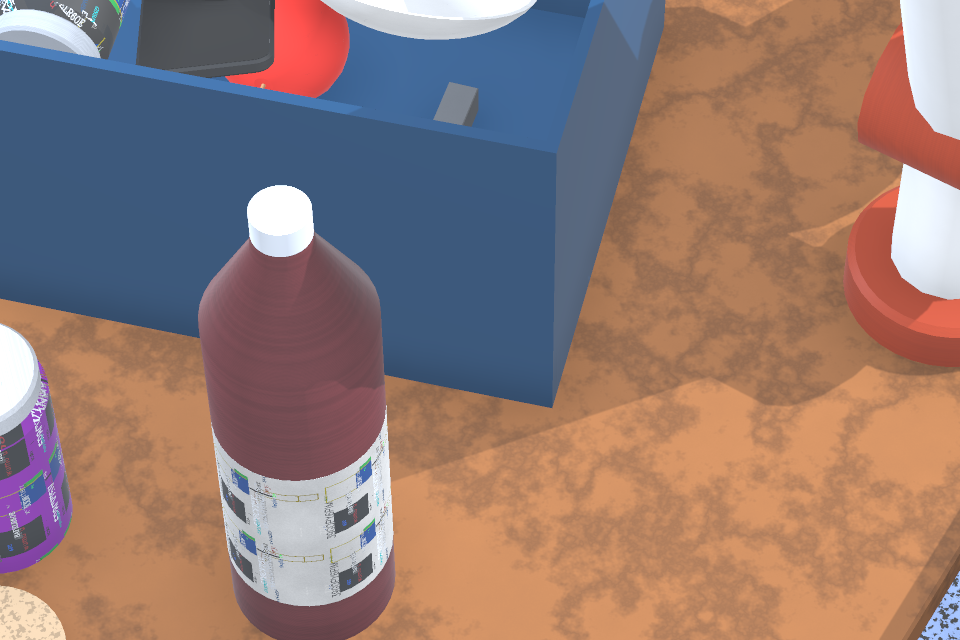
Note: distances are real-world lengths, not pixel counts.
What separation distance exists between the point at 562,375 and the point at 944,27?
0.348 m

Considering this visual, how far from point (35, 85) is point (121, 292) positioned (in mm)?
170

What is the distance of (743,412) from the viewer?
68.32 inches

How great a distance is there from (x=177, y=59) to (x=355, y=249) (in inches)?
6.44

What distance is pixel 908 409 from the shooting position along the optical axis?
173.6cm

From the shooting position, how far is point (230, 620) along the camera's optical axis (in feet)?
5.429

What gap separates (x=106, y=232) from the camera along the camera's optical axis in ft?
5.619

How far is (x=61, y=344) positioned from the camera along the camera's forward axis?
5.802 feet

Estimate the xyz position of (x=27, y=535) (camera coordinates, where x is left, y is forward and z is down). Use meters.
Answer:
(0.241, 1.648, 0.115)

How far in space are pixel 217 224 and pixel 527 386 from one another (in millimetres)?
197

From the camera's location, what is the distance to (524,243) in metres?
1.628

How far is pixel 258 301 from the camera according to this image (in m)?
1.444

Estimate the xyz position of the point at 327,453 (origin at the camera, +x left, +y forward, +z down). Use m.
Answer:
(0.074, 1.509, 0.065)

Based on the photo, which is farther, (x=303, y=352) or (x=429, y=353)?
(x=429, y=353)

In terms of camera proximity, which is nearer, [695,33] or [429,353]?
[429,353]

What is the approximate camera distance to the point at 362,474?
1542 mm

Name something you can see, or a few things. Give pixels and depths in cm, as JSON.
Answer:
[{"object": "bottle", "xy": [299, 427], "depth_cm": 148.6}]

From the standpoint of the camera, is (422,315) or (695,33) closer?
(422,315)
